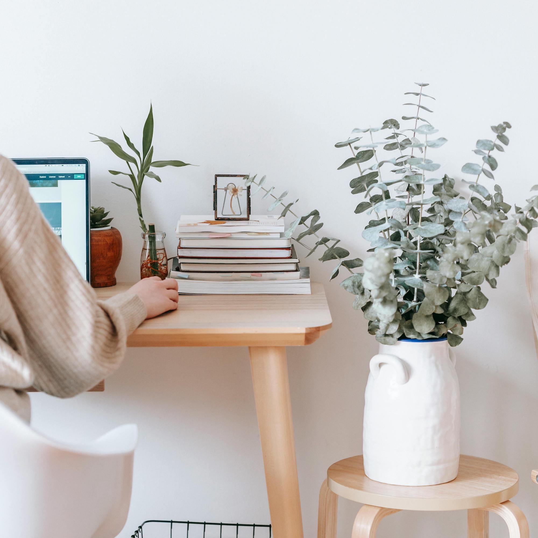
the glass jar long side (feet) = 0.3
length of the white ceramic vase (feet) = 0.8
depth reading for the stack of books (feet) = 5.5
est. length of the wooden pot (feet) = 0.4
length (the round stool seat) (feet) = 1.1
the stack of books long side (feet) = 0.8
the white ceramic vase width across (feet) = 0.5
farther of the round stool seat and the glass jar = glass jar
